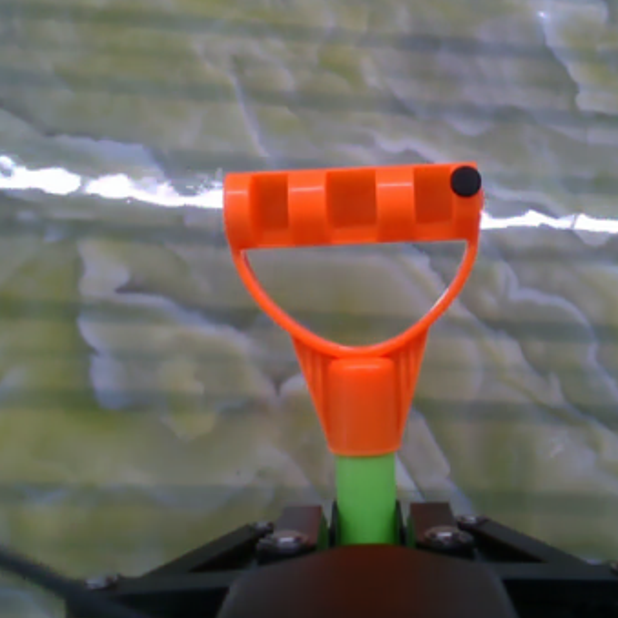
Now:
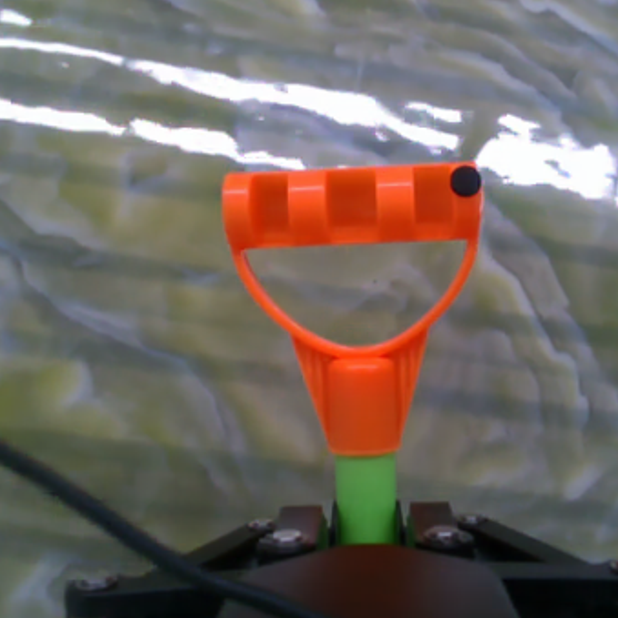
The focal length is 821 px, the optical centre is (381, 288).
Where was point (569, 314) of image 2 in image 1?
[451, 479]
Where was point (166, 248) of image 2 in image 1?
[7, 464]
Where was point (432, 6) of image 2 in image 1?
[287, 158]
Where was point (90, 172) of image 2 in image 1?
out of view
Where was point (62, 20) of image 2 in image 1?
out of view
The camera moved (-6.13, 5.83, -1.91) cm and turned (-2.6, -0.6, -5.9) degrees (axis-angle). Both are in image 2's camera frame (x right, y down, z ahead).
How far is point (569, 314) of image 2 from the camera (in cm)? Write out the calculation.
Same point in image 1: (451, 479)
Lens distortion: small
With the camera's turn undone = (451, 479) rotated by (2.6, 0.6, 5.9) degrees = (441, 447)
Parallax in y = 447 - 314 = 133 px
Pixels from centre = 447 - 288 = 159 px
Depth = (focal length * move down - pixels from centre * move ahead) / parallax = (821 * 5.83 - 159 * (-1.91)) / 133 = (4786.43 - (-303.69)) / 133 = 5090.12 / 133 = 38.3 cm
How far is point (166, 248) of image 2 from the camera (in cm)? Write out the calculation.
Same point in image 1: (7, 464)
Lens distortion: small
With the camera's turn undone = (7, 464) rotated by (2.6, 0.6, 5.9) degrees = (6, 386)
Parallax in x = 6 - 166 = -160 px
Pixels from centre = 6 - 381 = -375 px
Depth = (focal length * move right - pixels from centre * move ahead) / parallax = (821 * (-6.13) - (-375) * (-1.91)) / (-160) = (-5032.73 - 716.25) / (-160) = -5748.98 / (-160) = 35.9 cm
